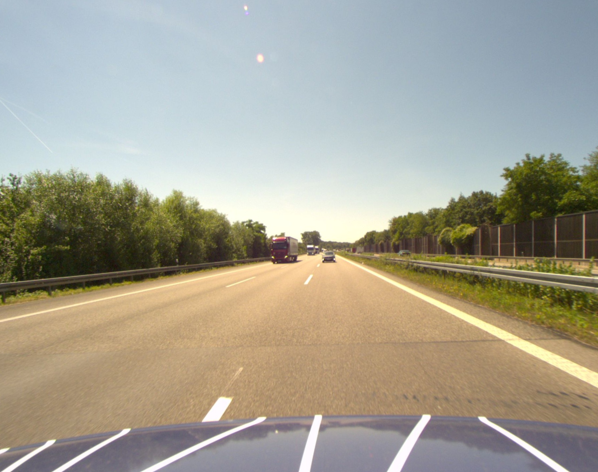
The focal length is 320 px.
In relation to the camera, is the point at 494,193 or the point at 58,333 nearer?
the point at 58,333

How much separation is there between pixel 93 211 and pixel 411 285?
65.0 feet

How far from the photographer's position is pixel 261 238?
216 ft

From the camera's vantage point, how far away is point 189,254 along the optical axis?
110ft

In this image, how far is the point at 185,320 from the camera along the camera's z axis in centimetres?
834

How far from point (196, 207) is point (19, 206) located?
62.7 ft

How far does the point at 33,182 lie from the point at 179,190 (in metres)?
14.8

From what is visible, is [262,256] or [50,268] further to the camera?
[262,256]

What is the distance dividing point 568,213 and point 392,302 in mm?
36707

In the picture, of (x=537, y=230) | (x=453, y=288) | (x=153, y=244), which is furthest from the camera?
(x=537, y=230)

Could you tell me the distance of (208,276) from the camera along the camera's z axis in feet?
80.1

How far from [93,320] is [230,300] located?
4.03 meters

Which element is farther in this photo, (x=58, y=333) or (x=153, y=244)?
(x=153, y=244)

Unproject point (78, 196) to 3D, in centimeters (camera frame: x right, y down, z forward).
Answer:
(-1374, -240, 2112)

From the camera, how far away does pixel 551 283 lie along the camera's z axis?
6947 millimetres

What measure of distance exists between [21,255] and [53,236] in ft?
8.39

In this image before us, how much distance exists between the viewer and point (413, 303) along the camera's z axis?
30.0ft

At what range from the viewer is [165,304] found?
11.1 metres

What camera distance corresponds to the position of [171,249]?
109ft

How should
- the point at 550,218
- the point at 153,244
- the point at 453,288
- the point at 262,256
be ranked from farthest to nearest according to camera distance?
1. the point at 262,256
2. the point at 550,218
3. the point at 153,244
4. the point at 453,288

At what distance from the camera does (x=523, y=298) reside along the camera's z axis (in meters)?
8.72

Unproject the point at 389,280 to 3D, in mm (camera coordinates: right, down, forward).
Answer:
(4681, 2327, 16125)

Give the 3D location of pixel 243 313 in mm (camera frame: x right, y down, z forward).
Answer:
(-1515, 2183, 8854)
